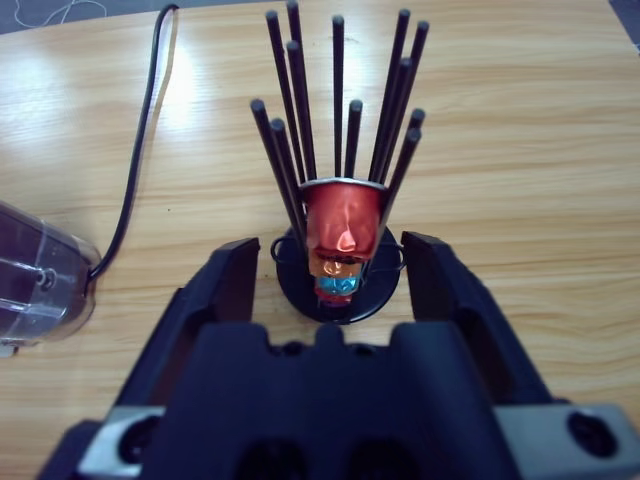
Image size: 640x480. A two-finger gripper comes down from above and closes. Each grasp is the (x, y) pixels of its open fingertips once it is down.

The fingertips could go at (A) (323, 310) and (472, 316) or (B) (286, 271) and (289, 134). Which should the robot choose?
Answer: B

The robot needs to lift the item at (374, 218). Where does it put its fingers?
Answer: [[238, 184], [435, 193]]

